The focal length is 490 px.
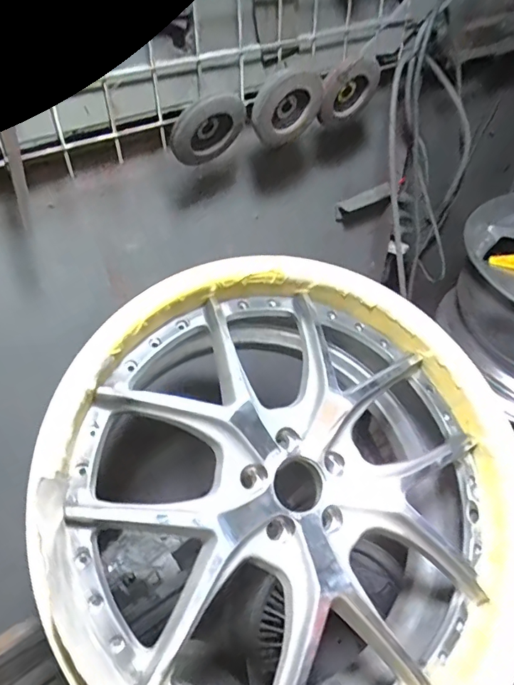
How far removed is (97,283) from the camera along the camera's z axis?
0.660 m

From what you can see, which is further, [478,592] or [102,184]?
[102,184]

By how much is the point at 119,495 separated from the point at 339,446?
0.575 m

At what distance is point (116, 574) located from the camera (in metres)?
0.601

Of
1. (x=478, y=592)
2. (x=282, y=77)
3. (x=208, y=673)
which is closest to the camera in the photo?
(x=478, y=592)

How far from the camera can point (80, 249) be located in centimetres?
61.4

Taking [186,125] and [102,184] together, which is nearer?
[186,125]

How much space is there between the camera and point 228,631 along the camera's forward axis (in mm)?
948

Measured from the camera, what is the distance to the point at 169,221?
2.200 feet

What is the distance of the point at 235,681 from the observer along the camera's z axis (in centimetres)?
87.4

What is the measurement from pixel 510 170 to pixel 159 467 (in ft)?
3.249

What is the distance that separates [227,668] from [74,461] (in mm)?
644

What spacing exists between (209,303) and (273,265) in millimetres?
90

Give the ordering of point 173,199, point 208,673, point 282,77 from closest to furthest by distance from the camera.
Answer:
1. point 282,77
2. point 173,199
3. point 208,673

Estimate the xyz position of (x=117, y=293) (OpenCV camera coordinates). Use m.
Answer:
(-0.197, -0.070, 0.686)

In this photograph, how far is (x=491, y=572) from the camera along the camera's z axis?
1.726 ft

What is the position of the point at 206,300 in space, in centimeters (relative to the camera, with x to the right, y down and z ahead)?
(-5.9, -4.9, 56.8)

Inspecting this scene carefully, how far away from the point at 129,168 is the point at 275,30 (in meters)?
0.229

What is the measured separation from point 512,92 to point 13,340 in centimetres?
98.9

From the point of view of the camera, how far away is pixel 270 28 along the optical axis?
551 millimetres

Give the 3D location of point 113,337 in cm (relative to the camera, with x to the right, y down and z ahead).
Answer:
(-14.7, -0.5, 49.9)

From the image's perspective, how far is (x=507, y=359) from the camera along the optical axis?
83.6cm

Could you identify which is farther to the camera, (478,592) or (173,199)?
(173,199)
